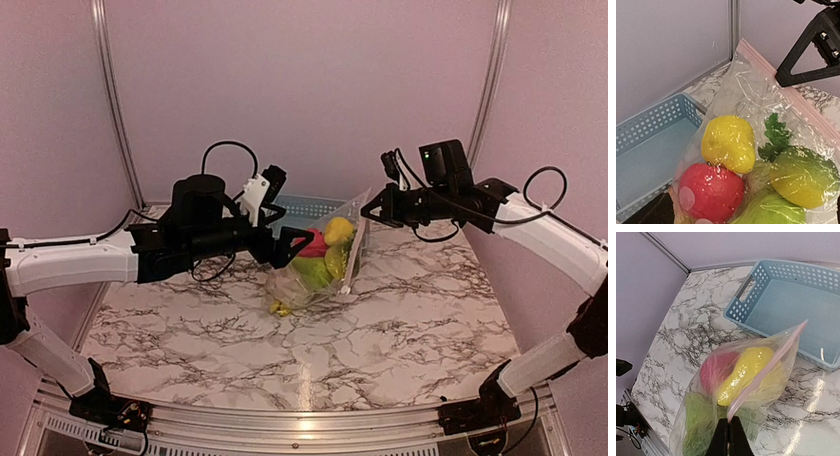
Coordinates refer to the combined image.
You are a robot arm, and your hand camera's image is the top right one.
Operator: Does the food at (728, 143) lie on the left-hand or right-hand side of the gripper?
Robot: left
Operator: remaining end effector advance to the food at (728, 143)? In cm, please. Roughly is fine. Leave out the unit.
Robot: 11
